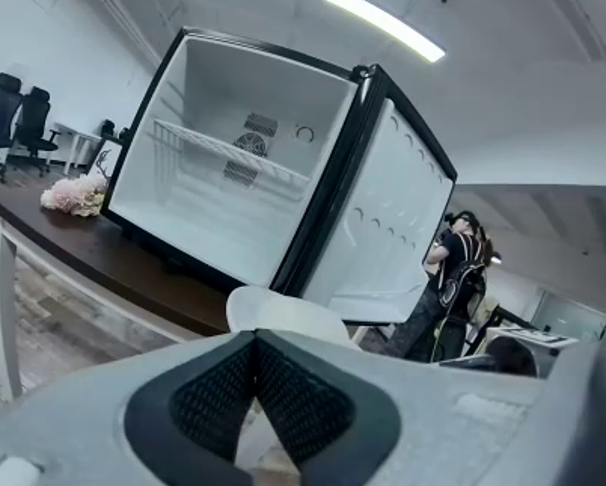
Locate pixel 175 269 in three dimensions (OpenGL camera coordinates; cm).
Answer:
(-25.1, -5.7, -40.7)

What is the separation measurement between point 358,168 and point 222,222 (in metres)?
0.40

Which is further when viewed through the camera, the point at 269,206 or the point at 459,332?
the point at 459,332

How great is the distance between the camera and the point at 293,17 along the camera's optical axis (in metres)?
2.57

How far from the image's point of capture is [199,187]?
58.1 centimetres

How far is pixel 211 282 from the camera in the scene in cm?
42.0

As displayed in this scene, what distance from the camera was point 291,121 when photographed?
0.57 metres

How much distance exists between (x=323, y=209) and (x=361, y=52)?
3.88 metres

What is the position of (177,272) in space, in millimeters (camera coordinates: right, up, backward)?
(-244, -62, -402)

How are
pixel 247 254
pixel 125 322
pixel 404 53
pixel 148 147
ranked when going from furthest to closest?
1. pixel 404 53
2. pixel 125 322
3. pixel 247 254
4. pixel 148 147

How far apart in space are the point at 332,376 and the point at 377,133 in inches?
14.83

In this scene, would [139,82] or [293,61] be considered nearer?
[293,61]

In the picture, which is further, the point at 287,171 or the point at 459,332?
the point at 459,332

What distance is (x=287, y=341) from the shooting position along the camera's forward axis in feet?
0.33

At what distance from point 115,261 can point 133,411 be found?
0.39 metres

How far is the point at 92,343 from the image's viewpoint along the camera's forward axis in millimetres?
789

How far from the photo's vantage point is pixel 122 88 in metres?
3.19

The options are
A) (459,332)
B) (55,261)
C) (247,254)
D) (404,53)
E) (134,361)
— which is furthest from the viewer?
(404,53)

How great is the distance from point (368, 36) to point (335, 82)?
347.3 cm

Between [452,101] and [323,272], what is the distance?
3.97 meters

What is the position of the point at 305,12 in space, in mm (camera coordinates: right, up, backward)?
(194, 3362, -2428)

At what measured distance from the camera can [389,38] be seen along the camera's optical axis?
7.801 ft

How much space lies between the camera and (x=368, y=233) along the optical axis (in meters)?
0.44
